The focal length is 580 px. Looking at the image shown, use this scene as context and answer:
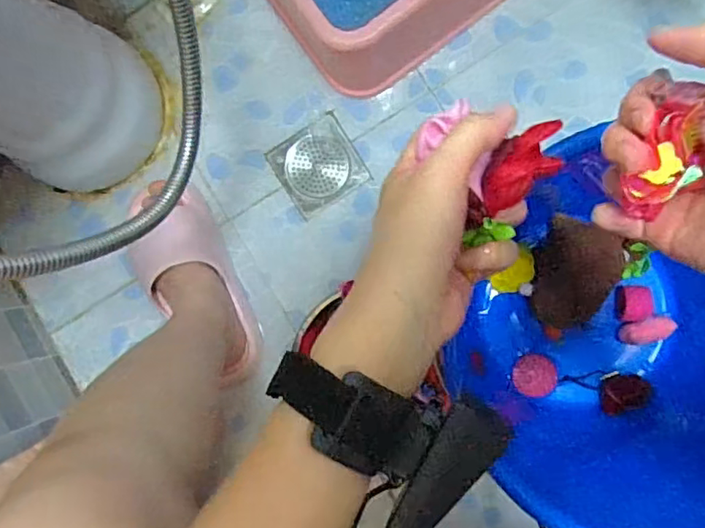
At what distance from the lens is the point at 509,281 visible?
0.67 m

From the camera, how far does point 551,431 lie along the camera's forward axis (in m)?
0.67

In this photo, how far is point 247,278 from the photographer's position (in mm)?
730

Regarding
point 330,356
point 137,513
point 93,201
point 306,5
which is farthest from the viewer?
point 93,201

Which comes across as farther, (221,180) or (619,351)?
(221,180)

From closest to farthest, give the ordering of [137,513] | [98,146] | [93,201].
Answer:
[137,513]
[98,146]
[93,201]

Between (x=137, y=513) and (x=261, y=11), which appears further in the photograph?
(x=261, y=11)

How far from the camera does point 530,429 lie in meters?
0.67

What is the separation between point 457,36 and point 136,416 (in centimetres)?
56.3

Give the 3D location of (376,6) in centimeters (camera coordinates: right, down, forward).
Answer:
(2.5, -26.5, 59.5)

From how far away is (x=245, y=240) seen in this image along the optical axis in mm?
733

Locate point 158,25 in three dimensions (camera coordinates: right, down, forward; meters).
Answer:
(-0.246, -0.303, 0.736)

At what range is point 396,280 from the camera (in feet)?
0.81

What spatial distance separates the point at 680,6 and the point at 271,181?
1.766 feet

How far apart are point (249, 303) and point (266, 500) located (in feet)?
1.67

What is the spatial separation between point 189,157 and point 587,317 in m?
0.48

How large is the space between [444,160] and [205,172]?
53.1 centimetres

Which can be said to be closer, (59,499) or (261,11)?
(59,499)

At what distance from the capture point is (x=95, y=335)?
749mm

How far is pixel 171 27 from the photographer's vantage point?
74.2cm

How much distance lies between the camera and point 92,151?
0.70 meters

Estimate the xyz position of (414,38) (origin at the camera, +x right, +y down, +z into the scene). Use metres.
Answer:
(0.074, -0.267, 0.684)

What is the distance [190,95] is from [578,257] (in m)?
0.46
